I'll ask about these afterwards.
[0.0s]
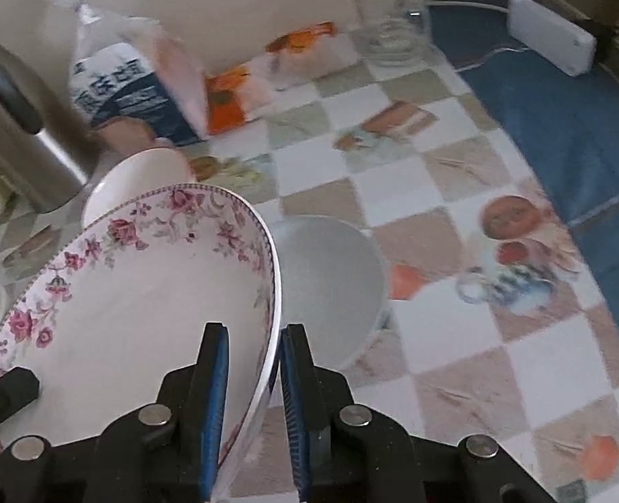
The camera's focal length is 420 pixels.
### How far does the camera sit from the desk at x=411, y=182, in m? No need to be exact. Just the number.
0.34

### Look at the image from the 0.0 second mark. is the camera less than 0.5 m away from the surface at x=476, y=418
yes

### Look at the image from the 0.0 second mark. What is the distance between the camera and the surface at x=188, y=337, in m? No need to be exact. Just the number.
0.16

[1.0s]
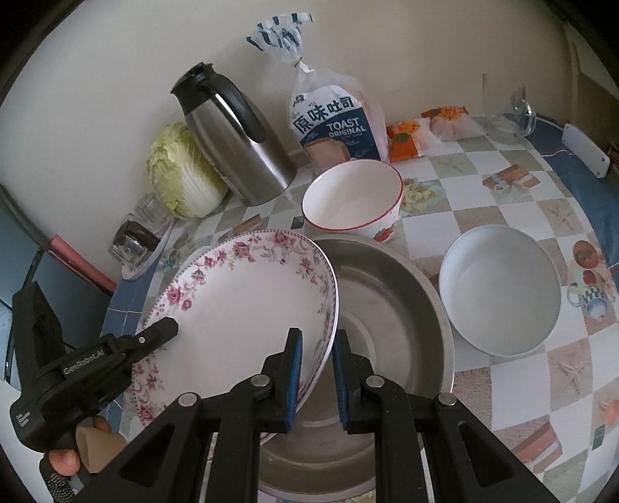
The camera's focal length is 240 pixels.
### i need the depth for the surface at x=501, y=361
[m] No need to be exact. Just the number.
0.15

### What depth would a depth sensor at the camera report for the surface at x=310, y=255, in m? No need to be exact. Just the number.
0.16

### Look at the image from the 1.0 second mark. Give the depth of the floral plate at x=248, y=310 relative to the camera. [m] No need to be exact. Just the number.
0.18

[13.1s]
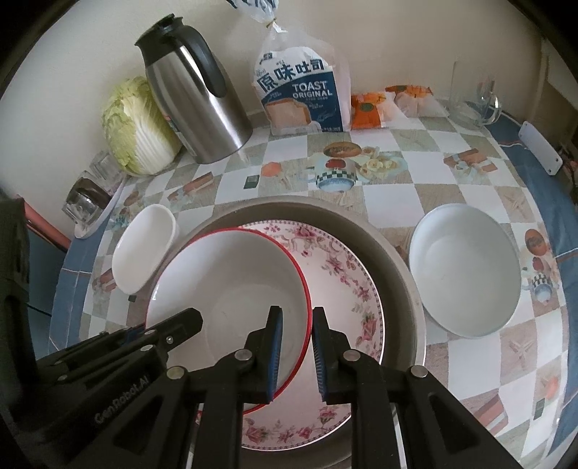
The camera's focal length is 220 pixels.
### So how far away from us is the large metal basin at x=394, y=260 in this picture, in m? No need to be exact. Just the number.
0.14

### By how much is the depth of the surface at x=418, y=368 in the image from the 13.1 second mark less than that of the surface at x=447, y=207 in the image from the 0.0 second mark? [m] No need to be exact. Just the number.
0.26

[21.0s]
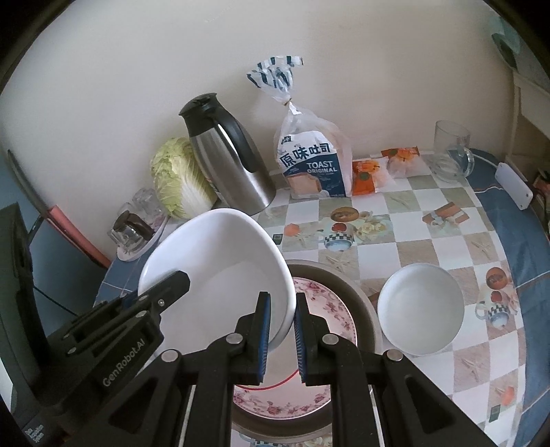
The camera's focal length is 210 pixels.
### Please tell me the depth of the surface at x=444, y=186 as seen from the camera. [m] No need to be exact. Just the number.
0.33

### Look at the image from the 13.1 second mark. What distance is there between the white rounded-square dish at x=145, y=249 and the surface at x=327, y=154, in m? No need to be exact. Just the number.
0.29

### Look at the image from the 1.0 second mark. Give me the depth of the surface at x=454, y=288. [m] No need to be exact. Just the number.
0.17

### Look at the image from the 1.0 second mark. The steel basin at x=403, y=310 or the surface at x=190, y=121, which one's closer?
steel basin at x=403, y=310

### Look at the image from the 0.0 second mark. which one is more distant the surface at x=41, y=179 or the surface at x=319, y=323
surface at x=41, y=179

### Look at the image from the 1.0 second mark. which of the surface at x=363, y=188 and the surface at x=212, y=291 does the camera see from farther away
surface at x=363, y=188

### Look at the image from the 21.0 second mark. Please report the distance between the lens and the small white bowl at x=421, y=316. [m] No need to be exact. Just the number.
0.21

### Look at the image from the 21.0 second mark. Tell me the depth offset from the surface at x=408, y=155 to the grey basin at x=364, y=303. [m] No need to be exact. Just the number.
-0.14

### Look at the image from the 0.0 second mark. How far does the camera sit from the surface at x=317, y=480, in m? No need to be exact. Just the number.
0.07

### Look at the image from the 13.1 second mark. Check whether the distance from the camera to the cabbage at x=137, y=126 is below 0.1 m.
no

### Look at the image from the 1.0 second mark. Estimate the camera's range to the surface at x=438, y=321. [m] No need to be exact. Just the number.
0.14

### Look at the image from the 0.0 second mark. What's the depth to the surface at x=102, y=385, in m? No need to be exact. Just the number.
0.16

